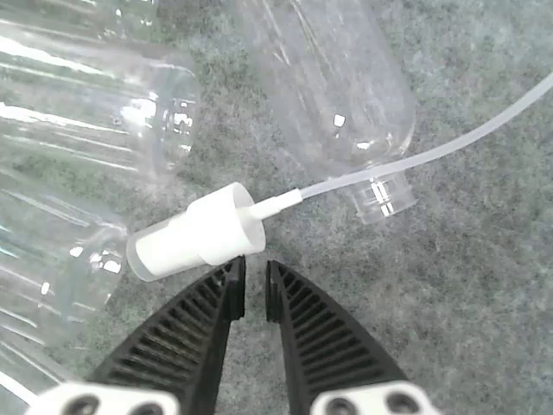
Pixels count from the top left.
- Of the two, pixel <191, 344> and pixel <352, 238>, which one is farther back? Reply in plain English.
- I'd go with pixel <352, 238>.
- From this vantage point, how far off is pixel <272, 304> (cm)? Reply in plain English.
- Maybe 12 cm.
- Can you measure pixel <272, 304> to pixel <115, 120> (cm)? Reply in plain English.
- They're about 9 cm apart.
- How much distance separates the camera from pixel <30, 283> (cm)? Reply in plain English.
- Depth: 14 cm.
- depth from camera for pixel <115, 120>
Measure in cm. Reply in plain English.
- 15 cm.
